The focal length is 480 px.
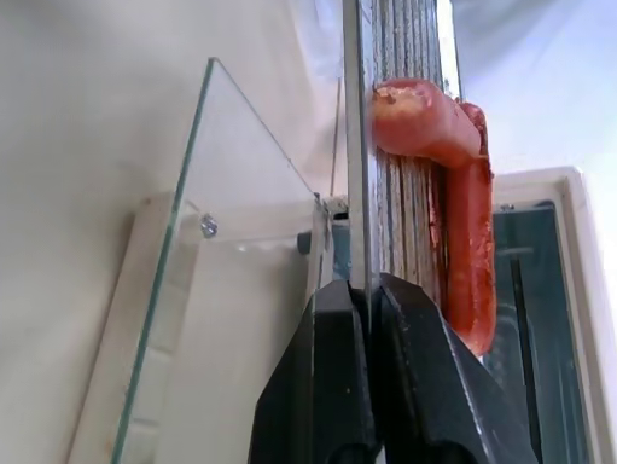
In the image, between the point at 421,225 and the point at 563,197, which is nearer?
the point at 421,225

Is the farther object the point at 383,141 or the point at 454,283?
the point at 454,283

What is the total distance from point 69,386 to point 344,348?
140mm

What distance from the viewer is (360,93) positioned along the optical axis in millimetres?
96

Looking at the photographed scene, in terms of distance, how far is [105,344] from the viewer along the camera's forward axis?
0.182 meters

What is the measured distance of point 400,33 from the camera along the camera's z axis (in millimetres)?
144

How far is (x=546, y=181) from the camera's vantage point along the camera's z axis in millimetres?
282

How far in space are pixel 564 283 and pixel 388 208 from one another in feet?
0.635

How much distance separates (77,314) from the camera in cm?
17.6

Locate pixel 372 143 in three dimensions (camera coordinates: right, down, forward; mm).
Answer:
(14, -19, 102)

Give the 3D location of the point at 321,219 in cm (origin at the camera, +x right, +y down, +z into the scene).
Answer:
(0.9, -0.9, 32.6)

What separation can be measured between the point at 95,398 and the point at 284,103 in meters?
0.258

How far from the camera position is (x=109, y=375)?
0.176m

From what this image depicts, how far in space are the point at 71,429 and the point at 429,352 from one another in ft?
0.499

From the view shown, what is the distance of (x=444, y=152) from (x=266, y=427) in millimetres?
98

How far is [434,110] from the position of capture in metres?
0.112

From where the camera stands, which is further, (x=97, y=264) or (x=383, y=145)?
(x=97, y=264)

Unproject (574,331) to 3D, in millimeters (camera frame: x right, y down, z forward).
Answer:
(142, 53, 246)

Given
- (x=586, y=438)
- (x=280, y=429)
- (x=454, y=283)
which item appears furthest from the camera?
(x=586, y=438)

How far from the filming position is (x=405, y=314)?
72 millimetres

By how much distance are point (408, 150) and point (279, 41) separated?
0.938 feet

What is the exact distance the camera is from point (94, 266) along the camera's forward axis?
184mm

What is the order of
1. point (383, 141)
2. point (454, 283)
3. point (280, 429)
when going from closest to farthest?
point (280, 429) < point (383, 141) < point (454, 283)
